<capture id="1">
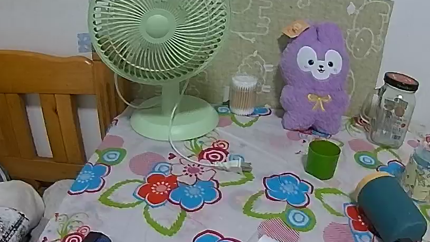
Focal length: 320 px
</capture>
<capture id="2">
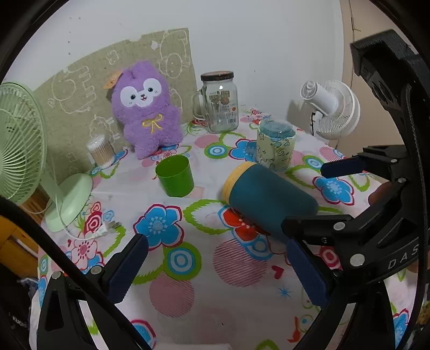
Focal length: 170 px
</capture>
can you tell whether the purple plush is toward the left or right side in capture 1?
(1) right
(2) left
1
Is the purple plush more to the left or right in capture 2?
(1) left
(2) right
1
